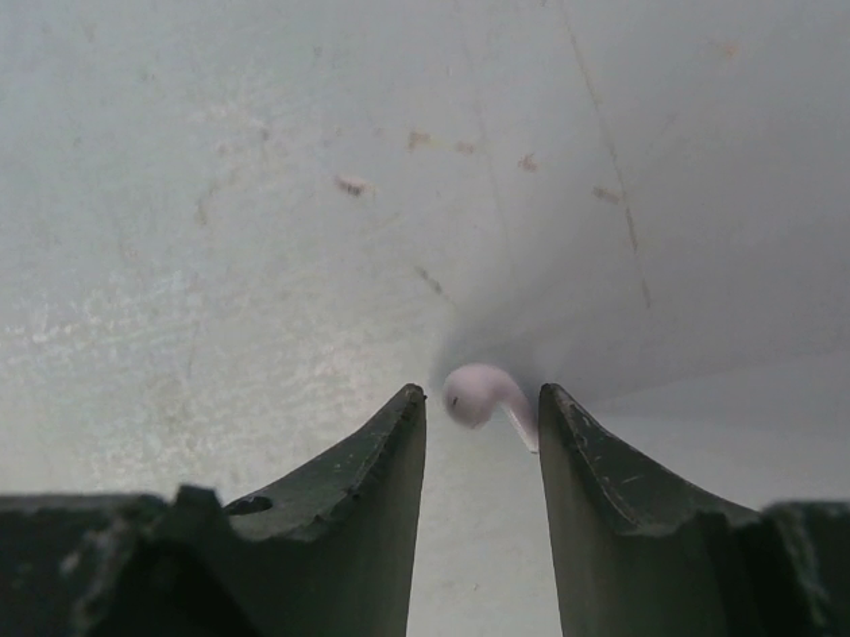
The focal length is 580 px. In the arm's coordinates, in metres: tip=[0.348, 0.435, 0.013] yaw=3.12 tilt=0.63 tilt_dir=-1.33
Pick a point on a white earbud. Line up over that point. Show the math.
White earbud: pixel (483, 388)
Going straight down, the gripper lands at: (480, 393)
Gap right in the image ≈ 0.001 m
Gap up in the image ≈ 0.001 m
Image right, in the arm's axes = (cos(yaw), sin(yaw)) = (cos(3.12), sin(3.12)) = (-1.000, 0.022)
Image up, in the arm's axes = (-sin(yaw), cos(yaw)) = (-0.022, -1.000)
Move = gap right × image right + gap up × image up = 0.001 × (-1.000, 0.022) + 0.001 × (-0.022, -1.000) = (-0.001, -0.001) m
Goal = tip + move = (0.348, 0.435) + (-0.001, -0.001) = (0.347, 0.434) m
Length of the move = √((-0.001)² + (-0.001)²) = 0.001 m
Lined up already (within 0.02 m)? 0.001 < 0.02, so yes
